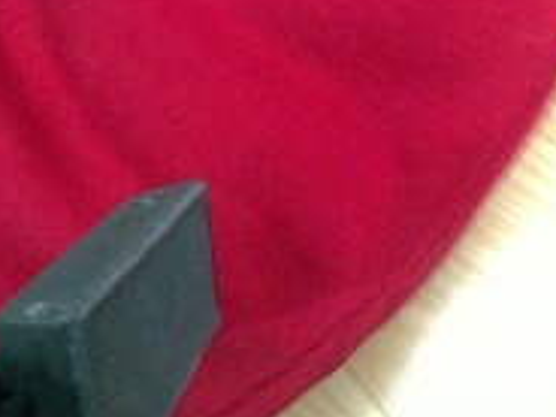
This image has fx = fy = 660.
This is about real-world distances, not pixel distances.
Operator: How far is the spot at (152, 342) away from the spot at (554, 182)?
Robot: 10.8cm
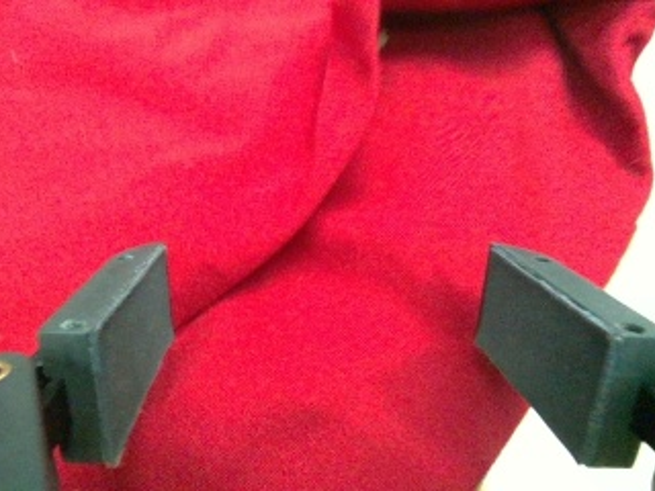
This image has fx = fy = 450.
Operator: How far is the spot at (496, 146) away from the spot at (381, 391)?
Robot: 8.0cm
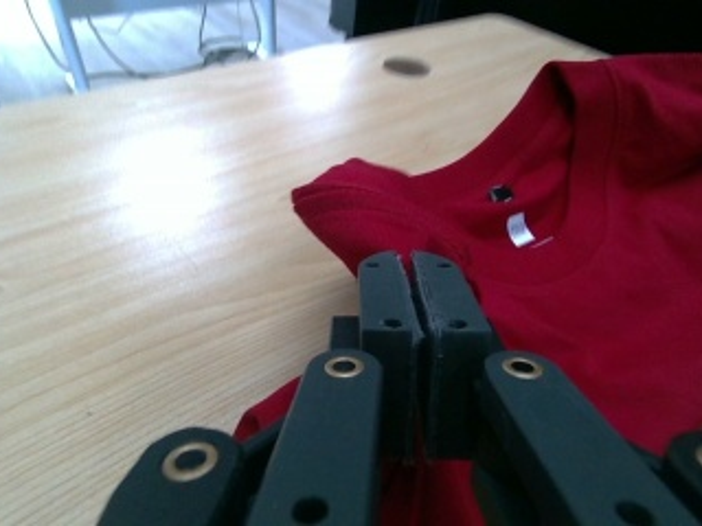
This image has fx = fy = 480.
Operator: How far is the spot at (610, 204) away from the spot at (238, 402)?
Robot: 23.3cm
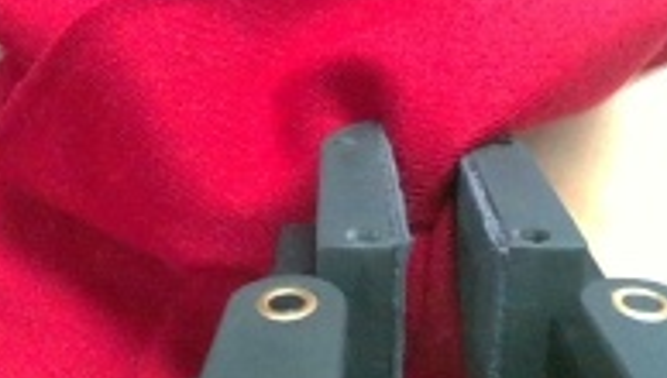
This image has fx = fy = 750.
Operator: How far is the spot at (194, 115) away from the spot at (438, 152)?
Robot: 4.7cm
